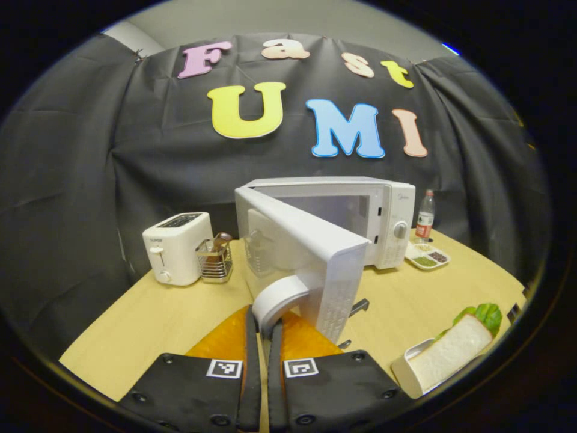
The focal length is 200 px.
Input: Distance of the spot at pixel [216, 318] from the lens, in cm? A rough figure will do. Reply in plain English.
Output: Relative to the camera, the spot at pixel [216, 318] sits at a depth of 34 cm.
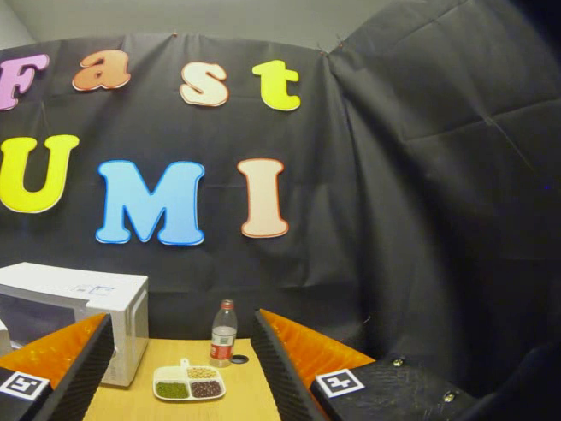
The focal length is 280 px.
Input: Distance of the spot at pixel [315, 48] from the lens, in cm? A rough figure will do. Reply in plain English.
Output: Relative to the camera, the spot at pixel [315, 48] sits at a depth of 119 cm.
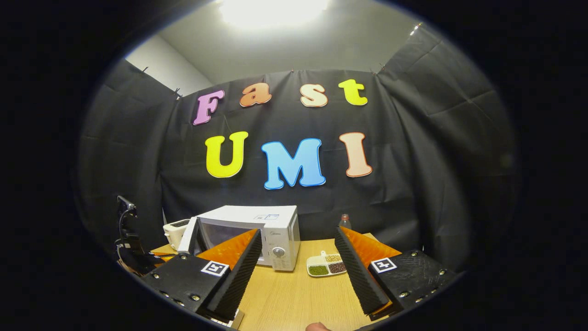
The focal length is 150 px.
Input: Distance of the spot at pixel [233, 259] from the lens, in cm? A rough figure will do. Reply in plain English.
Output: Relative to the camera, the spot at pixel [233, 259] sits at a depth of 8 cm.
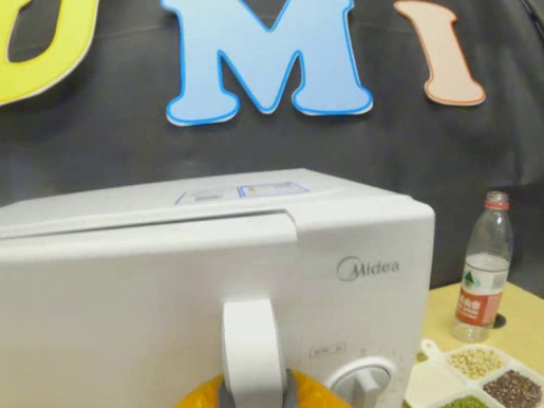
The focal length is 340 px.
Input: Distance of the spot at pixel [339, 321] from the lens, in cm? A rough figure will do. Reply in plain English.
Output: Relative to the camera, the spot at pixel [339, 321] sits at a depth of 16 cm.
